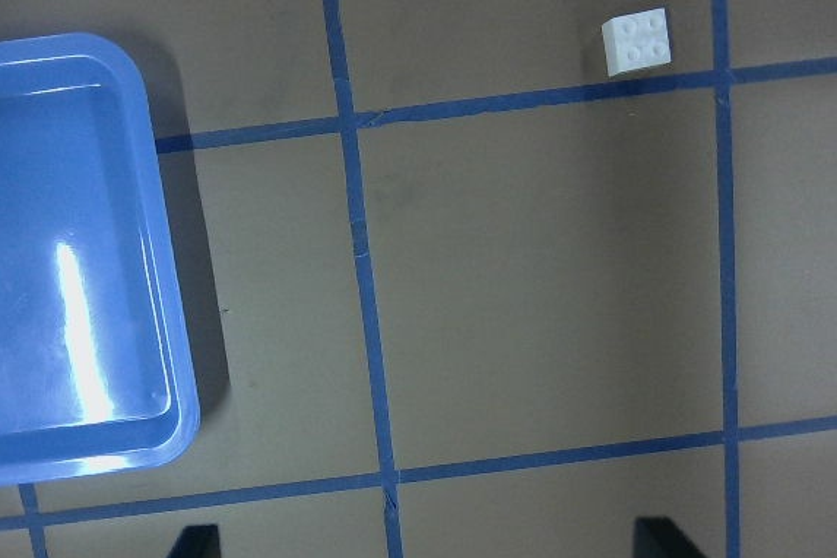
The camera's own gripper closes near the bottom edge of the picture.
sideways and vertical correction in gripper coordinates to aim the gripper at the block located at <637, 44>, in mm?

Right 145 mm, up 177 mm.

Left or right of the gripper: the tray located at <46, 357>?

Left.

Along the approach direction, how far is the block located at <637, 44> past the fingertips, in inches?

10.5 in.

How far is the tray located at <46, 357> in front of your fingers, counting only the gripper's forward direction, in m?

0.286 m.

